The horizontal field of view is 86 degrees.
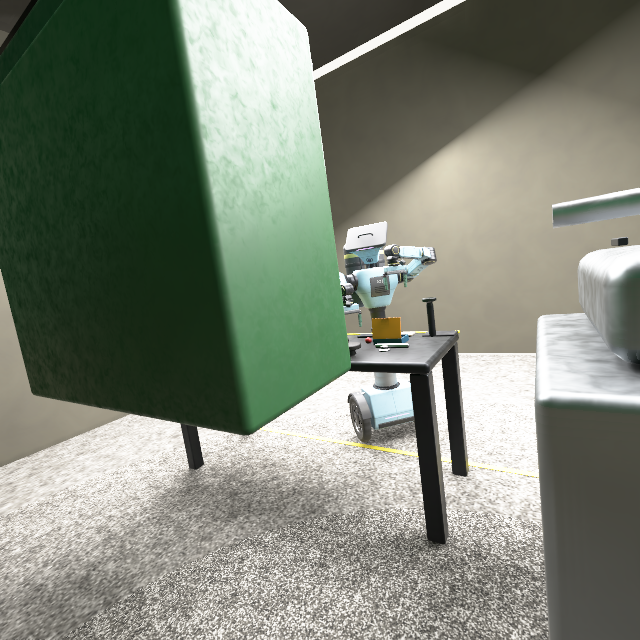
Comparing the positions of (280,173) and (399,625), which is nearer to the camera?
(280,173)

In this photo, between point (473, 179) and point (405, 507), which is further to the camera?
point (473, 179)

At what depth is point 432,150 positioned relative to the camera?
4.202m

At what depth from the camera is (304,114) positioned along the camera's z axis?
1192 millimetres

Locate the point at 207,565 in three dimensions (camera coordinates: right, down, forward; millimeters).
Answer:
(-512, 1118, 1553)

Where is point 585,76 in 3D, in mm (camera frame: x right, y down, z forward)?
(2608, -2392, 3350)

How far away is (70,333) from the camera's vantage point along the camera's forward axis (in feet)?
4.460

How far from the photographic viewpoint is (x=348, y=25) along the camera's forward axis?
388.9cm

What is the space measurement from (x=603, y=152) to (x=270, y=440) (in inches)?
164.89

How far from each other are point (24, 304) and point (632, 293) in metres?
2.156

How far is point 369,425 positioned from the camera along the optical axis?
2.332 m

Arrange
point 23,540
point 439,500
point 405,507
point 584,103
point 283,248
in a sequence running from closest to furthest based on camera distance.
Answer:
point 283,248 → point 439,500 → point 405,507 → point 23,540 → point 584,103

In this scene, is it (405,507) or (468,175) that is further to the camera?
(468,175)

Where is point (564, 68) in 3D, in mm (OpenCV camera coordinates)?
(2453, -2523, 3422)

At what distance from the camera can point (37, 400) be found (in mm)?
3151

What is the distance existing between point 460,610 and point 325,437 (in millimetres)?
1507

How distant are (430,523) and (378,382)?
1.063 metres

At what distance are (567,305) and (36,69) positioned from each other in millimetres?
4556

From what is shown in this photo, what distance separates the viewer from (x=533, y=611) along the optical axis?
1.161 m

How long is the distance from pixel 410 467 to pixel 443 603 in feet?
2.856

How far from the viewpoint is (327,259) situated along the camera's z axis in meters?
1.273

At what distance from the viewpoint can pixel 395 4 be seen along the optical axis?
3.676 meters

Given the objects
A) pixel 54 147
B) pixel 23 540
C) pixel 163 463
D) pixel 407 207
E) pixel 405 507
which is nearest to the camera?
pixel 54 147
